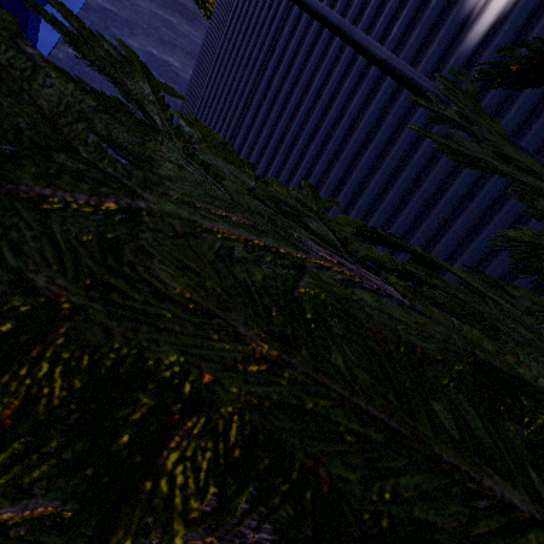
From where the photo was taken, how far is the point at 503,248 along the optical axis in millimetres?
1614

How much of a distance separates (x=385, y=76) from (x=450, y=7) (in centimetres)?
57

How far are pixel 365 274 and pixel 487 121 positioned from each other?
2.40m

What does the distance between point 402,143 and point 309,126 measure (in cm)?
101

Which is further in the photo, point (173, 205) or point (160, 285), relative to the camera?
point (173, 205)

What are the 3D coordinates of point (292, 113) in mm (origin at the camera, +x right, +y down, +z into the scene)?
(202, -1417, 4344)

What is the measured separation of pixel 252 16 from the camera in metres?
5.19

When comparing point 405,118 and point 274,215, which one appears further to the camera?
point 405,118

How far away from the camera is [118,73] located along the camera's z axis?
3.93ft

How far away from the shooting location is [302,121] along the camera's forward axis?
13.9 ft

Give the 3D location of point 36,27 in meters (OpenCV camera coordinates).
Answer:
(-3.08, -3.16, 6.63)

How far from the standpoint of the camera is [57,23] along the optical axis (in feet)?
3.65

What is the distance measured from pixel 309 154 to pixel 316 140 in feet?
0.44

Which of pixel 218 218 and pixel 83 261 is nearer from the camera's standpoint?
pixel 83 261

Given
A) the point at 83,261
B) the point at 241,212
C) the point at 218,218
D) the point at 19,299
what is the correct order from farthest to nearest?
the point at 241,212, the point at 218,218, the point at 83,261, the point at 19,299

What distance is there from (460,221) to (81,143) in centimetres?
287

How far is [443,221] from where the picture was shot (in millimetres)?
3198

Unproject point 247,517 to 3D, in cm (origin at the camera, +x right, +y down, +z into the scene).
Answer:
(-2, 21, 36)

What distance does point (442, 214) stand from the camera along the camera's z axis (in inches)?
126

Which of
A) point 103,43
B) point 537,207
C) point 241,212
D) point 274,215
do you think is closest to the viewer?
point 241,212

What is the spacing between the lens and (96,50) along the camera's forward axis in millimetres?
1195

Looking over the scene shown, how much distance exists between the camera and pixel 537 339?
1085 mm

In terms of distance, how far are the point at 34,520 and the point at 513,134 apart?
10.4ft
